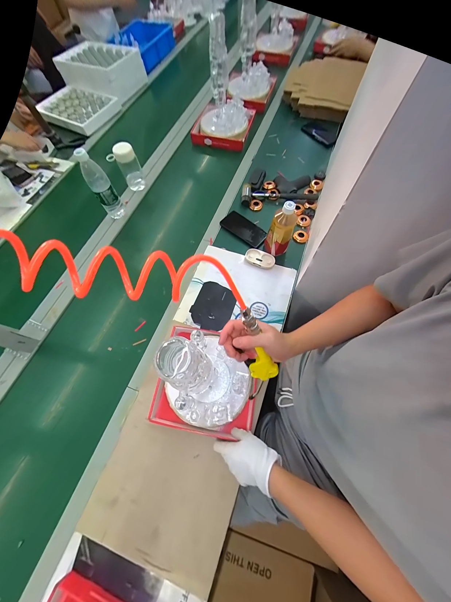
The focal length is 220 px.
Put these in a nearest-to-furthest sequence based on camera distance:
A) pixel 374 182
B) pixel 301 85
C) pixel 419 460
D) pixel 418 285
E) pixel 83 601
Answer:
1. pixel 419 460
2. pixel 418 285
3. pixel 374 182
4. pixel 83 601
5. pixel 301 85

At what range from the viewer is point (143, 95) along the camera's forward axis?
119.5 centimetres

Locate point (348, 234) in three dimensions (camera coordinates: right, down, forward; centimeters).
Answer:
(25.2, -13.6, 45.5)

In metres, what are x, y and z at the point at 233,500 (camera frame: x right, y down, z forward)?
(0.017, 0.441, 0.491)

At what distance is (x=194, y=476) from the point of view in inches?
19.94

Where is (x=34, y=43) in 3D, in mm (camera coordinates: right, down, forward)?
(-1236, -1663, 1434)

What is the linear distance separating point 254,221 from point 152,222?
46.8cm

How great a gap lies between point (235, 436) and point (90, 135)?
1.41 meters

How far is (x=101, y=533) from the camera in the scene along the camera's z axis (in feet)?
1.52

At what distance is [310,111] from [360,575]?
1.44 m

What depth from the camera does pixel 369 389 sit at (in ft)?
0.95

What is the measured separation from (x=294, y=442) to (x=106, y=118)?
1.55 metres

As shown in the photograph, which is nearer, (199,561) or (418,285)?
(418,285)

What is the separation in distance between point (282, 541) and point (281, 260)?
94.2 cm

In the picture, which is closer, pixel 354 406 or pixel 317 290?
pixel 354 406

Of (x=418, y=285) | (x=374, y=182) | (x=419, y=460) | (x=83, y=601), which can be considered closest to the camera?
(x=419, y=460)

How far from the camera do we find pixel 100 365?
621mm

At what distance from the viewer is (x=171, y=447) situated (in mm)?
525

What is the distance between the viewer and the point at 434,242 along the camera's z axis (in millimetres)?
297

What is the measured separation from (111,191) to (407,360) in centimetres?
87.0

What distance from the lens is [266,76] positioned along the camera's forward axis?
1009 millimetres

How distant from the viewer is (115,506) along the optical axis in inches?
19.13

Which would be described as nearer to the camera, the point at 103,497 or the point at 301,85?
the point at 103,497
